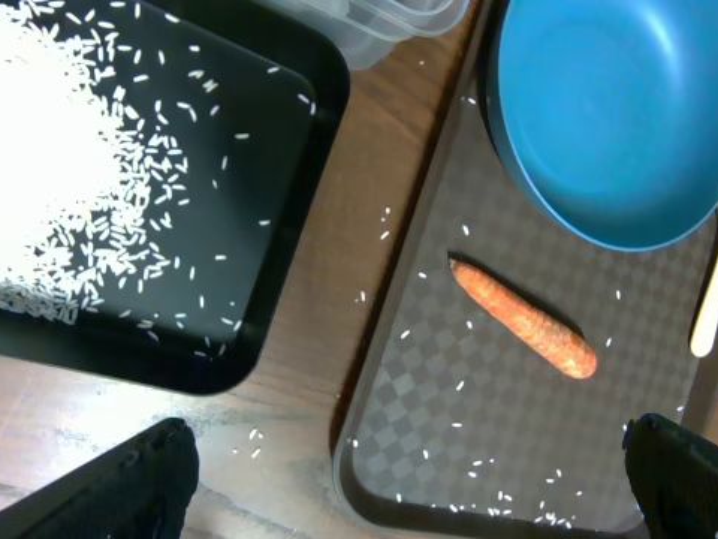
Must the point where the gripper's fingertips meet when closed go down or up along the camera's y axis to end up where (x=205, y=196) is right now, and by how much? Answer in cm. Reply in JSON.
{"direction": "up", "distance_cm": 7.3}

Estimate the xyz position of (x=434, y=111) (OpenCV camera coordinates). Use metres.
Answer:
(0.048, -0.099, 0.302)

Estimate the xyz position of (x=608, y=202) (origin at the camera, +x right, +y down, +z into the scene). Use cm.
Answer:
(17.7, -4.7, 32.9)

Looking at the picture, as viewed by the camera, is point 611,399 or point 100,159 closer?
point 100,159

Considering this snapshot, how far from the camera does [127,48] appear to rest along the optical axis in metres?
0.26

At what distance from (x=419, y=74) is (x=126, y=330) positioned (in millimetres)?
221

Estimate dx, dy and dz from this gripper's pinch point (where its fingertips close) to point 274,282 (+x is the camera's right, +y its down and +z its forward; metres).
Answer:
(-0.053, -0.027, 0.171)

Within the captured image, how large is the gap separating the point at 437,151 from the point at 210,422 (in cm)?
20.8

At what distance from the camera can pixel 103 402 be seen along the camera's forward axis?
267mm

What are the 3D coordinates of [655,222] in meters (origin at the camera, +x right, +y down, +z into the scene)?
(0.202, -0.032, 0.311)

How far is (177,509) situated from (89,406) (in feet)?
0.67

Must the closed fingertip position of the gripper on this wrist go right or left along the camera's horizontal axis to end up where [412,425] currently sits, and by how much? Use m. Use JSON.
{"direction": "right", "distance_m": 0.026}

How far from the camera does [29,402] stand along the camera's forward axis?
10.15 inches

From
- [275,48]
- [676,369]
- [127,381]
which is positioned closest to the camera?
[127,381]

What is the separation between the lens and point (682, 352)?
0.37 metres

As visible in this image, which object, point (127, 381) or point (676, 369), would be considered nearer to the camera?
point (127, 381)

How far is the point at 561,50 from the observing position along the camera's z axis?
31.8 centimetres

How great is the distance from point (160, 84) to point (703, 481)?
276 mm

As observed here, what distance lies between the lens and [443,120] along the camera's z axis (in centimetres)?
30.4

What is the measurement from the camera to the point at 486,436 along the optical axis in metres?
0.33

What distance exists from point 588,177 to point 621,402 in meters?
0.17

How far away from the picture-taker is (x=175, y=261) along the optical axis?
268mm

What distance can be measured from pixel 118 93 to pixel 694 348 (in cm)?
43.6

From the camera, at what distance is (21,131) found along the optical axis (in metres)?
0.25

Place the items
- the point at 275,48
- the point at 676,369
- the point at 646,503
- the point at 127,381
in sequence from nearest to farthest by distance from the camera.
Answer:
the point at 646,503
the point at 127,381
the point at 275,48
the point at 676,369

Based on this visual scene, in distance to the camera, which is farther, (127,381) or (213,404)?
(213,404)

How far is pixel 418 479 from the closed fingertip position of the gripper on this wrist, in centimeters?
24.6
